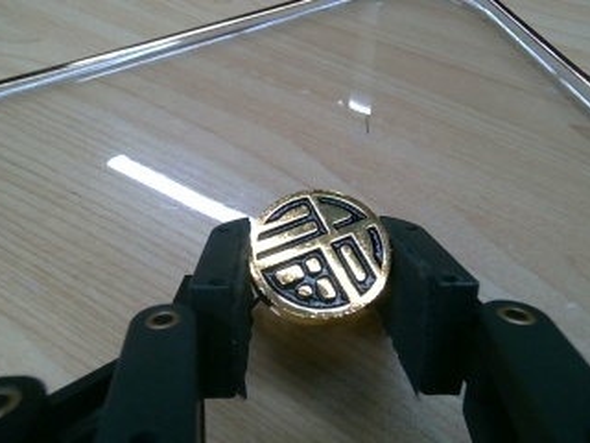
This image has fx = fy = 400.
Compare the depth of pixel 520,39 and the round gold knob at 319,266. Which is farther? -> Pixel 520,39.
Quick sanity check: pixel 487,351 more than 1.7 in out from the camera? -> Yes.
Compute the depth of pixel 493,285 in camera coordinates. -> 4.7 in.
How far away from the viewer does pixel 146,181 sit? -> 5.3 in.
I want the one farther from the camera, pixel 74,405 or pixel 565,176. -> Pixel 565,176.
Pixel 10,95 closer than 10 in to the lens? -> Yes.
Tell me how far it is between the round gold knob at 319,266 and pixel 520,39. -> 6.1 in.
